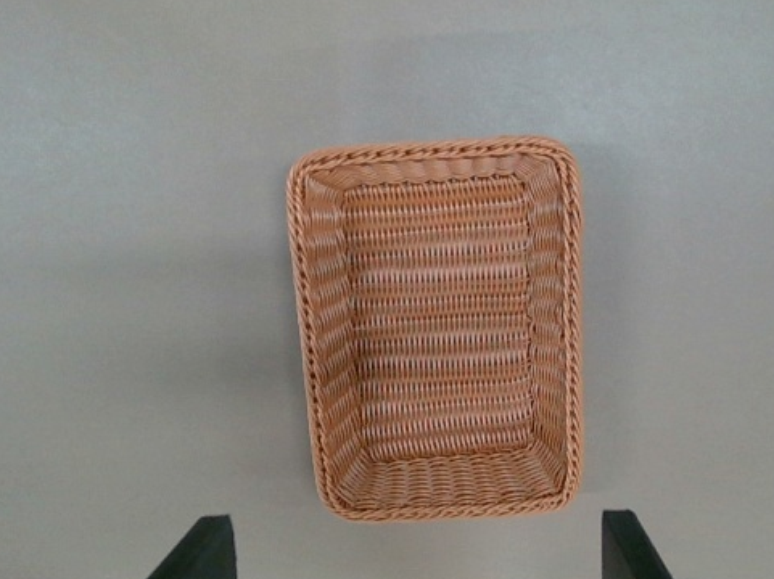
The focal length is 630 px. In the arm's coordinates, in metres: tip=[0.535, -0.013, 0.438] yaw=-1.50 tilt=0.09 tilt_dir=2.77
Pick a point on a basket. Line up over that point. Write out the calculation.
Basket: pixel (436, 261)
Going straight down, the gripper lands at: (461, 271)
Offset right in the picture ≈ -0.023 m
Offset up in the picture ≈ 0.011 m
Picture right, in the arm's axes = (cos(yaw), sin(yaw)) = (cos(-1.50), sin(-1.50)) = (0.071, -0.997)
Picture up, in the arm's axes = (-sin(yaw), cos(yaw)) = (0.997, 0.071)
Move = offset right × picture right + offset up × picture up = -0.023 × (0.071, -0.997) + 0.011 × (0.997, 0.071) = (0.009, 0.024) m
Target = tip + move = (0.535, -0.013) + (0.009, 0.024) = (0.544, 0.011) m
Distance to move = √(0.009² + 0.024²) = 0.026 m
Lined up before the move (within 0.02 m)? 0.026 ≥ 0.02, so no
